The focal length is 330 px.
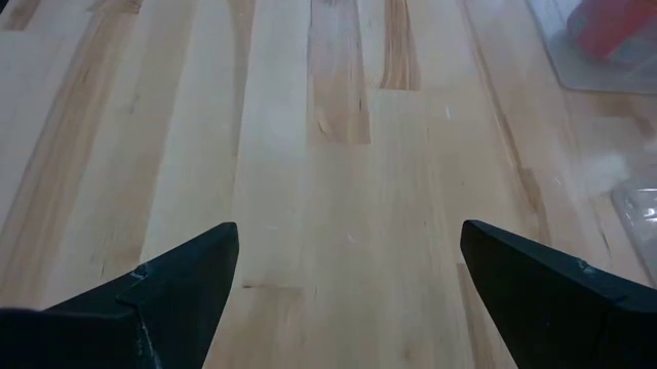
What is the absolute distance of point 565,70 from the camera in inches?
10.64

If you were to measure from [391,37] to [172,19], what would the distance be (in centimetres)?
17.4

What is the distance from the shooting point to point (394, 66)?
257 millimetres

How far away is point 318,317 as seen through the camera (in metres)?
0.17

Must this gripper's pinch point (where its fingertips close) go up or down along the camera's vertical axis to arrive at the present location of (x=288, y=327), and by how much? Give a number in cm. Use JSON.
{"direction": "down", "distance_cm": 5.5}

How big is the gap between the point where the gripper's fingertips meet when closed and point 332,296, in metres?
0.08

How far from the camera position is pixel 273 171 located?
208mm

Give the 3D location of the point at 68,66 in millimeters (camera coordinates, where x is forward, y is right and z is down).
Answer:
(231, -181, -82)

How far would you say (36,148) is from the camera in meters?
0.20

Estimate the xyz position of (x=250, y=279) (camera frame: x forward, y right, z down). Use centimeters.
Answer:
(17.9, -4.0, 5.2)

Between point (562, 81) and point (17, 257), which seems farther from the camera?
point (562, 81)

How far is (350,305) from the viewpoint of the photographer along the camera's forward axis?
177mm

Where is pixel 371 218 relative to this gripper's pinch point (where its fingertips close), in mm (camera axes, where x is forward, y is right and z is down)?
(91, 17, 3)

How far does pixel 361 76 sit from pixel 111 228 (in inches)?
7.55

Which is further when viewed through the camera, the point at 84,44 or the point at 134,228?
the point at 84,44

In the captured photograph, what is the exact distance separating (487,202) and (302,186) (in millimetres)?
117

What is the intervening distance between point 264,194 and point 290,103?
0.233ft

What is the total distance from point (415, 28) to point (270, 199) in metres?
0.19

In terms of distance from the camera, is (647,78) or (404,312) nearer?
(404,312)

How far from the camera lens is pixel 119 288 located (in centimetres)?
6.4

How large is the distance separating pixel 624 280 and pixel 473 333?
0.13 metres

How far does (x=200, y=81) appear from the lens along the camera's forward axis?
0.771 ft

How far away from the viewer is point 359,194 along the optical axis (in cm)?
20.7

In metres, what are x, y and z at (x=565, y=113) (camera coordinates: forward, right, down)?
(0.249, 0.181, -0.053)

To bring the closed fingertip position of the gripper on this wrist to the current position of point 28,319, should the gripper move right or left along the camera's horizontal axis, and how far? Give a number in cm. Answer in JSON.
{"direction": "left", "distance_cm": 4.6}

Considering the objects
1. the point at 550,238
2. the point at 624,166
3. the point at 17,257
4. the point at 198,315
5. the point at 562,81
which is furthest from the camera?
the point at 562,81

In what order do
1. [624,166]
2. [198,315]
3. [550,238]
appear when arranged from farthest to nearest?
[624,166], [550,238], [198,315]
